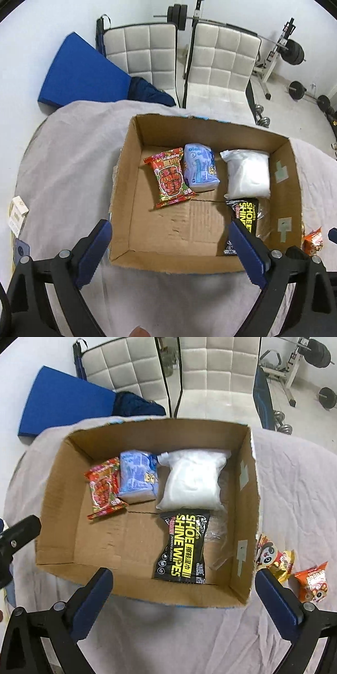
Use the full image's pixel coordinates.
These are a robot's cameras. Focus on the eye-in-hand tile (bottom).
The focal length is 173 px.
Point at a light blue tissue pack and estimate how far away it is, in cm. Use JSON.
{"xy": [137, 476], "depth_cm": 27.2}
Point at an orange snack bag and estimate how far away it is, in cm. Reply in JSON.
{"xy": [313, 581], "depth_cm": 22.5}
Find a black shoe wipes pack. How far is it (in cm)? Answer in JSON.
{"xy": [185, 548], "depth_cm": 25.8}
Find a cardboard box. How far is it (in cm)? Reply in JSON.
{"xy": [250, 509], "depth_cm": 20.2}
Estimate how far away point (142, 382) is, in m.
0.617
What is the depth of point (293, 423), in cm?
108.8
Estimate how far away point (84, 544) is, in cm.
29.3
